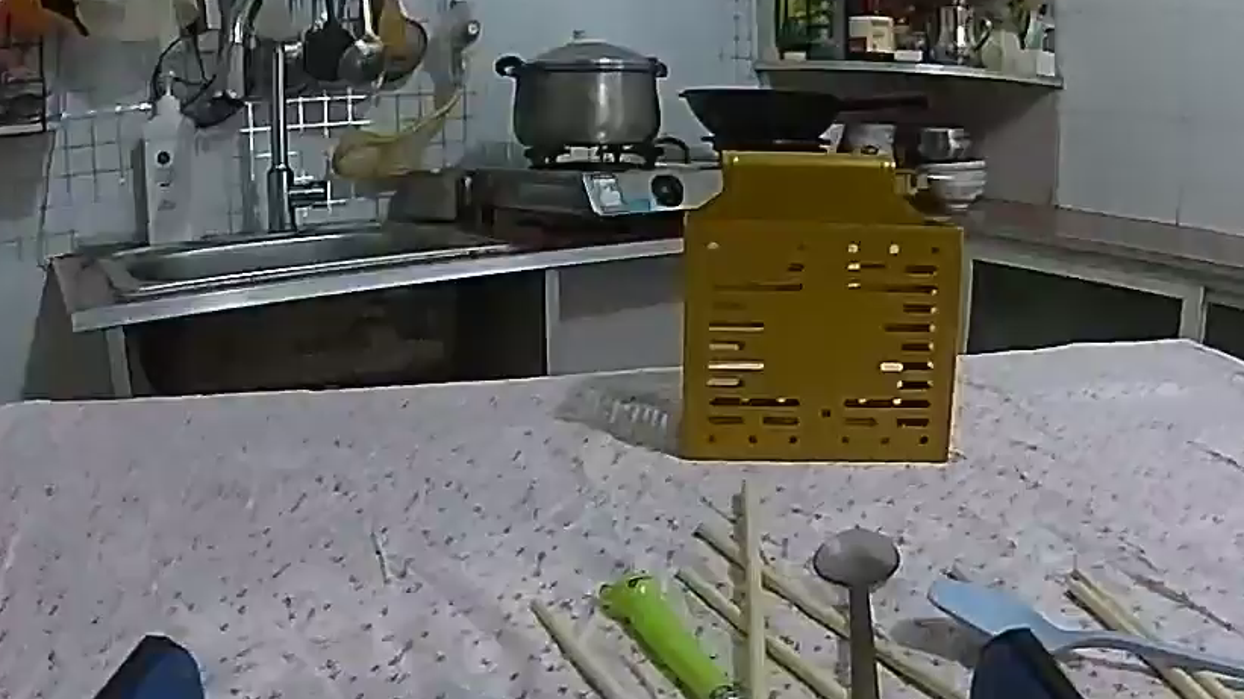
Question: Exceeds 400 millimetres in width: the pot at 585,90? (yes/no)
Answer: no

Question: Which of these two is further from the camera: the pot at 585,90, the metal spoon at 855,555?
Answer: the pot

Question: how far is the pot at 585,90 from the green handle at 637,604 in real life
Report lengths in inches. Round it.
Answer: 49 inches

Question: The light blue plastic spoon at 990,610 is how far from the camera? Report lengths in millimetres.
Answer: 311 millimetres

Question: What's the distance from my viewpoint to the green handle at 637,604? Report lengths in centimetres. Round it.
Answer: 34 centimetres

